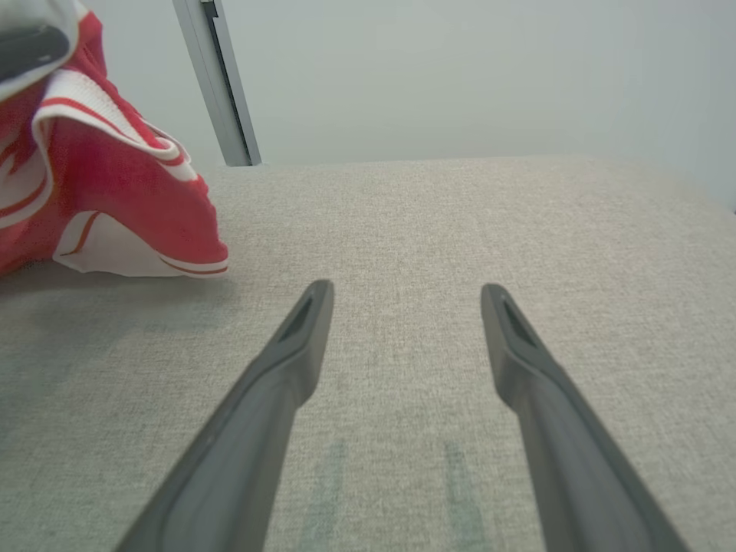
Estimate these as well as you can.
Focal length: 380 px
In this image, which is closer: the point at (140,215) or the point at (630,66)?
A: the point at (630,66) B: the point at (140,215)
Answer:
B
In this image, which is closer: the point at (603,58) or the point at (159,241)?
A: the point at (603,58) B: the point at (159,241)
Answer:
B
In this image, which is closer: the point at (452,187) or the point at (515,393)?
A: the point at (452,187) B: the point at (515,393)
Answer:
B
From where this photo was taken, how far away is the point at (295,220)?
A: 157 millimeters B: 288 millimeters
Answer:
B
